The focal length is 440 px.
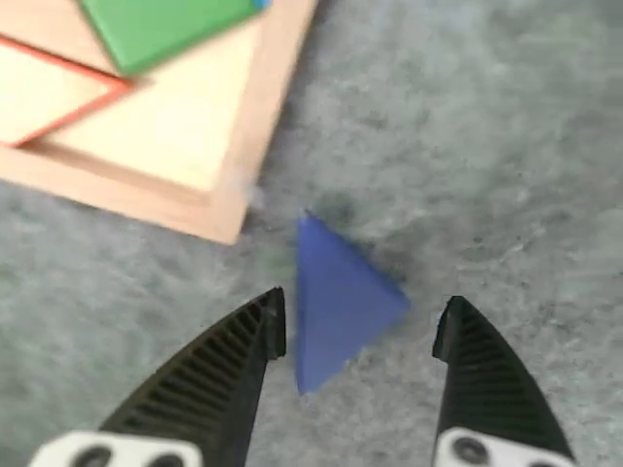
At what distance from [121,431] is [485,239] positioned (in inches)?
4.50

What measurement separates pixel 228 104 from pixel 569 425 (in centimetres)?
17.8

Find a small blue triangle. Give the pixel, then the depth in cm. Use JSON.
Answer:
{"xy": [336, 298], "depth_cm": 13.4}

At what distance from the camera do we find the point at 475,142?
128mm

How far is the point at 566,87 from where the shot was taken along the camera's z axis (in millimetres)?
123

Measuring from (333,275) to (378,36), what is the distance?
6.7cm

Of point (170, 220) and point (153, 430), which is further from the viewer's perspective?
point (170, 220)

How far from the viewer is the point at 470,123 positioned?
4.97 inches

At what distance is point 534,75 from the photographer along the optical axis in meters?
0.12

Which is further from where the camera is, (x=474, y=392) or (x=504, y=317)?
(x=504, y=317)

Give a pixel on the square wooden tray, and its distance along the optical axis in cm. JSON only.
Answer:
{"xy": [264, 126], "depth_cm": 12.2}

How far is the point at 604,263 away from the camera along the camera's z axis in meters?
0.15

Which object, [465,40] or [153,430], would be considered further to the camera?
[465,40]

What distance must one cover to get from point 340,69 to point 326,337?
79 millimetres

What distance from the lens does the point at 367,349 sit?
156 mm

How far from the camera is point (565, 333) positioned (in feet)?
0.52

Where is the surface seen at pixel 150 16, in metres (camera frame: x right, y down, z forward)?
(-0.038, -0.052, 0.108)

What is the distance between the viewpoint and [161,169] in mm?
127

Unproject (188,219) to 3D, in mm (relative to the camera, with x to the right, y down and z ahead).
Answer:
(-35, -3, 130)
